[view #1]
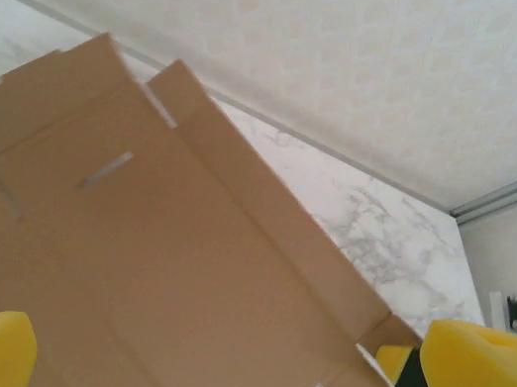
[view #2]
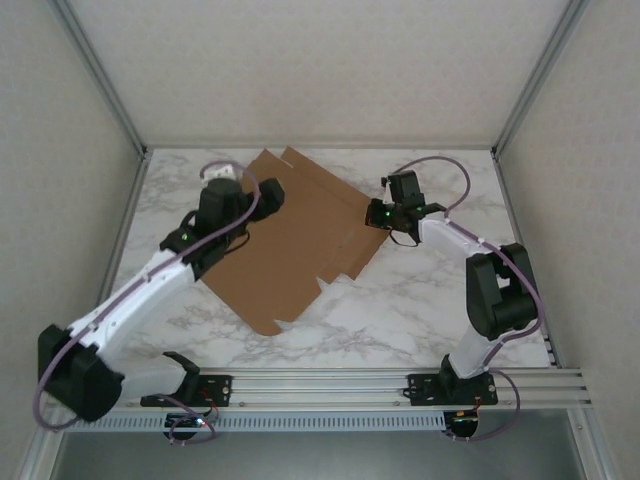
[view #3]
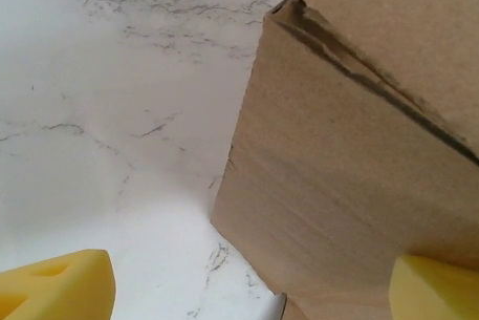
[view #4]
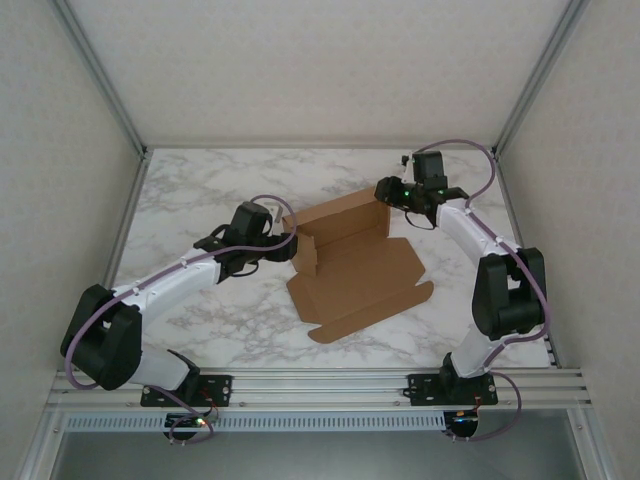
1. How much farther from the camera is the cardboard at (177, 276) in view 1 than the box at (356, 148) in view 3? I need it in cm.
28.1 cm
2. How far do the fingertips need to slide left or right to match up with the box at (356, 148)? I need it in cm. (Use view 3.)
right 1.9 cm
